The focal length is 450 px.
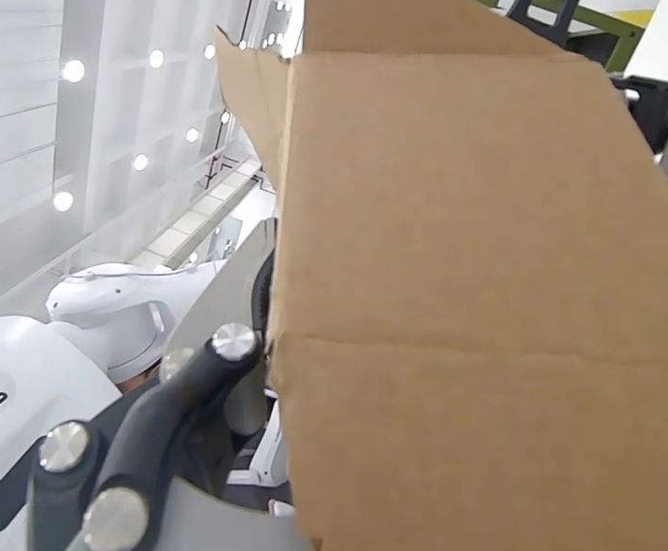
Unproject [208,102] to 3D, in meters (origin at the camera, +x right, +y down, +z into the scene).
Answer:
(-2.095, -2.873, 6.954)

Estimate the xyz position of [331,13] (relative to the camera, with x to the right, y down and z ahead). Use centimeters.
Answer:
(-0.1, -6.6, 10.4)

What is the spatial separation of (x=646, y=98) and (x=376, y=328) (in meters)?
0.184

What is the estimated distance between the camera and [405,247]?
0.264 feet

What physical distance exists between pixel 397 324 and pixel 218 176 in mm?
7694

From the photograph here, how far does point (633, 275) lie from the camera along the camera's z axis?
3.16 inches

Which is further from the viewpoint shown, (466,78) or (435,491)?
(466,78)

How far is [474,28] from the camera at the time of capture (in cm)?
10.9

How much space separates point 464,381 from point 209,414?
0.043 metres

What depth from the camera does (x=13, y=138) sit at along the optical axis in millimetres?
4312

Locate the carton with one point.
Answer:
(494, 320)

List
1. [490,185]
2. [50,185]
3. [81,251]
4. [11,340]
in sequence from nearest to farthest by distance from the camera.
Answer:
[490,185] → [11,340] → [50,185] → [81,251]

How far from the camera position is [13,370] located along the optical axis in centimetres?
33.3

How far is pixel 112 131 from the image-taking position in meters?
5.462

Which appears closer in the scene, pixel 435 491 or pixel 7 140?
pixel 435 491

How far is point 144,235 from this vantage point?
21.832ft

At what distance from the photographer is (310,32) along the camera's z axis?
104mm

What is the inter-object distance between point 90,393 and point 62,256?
19.529ft
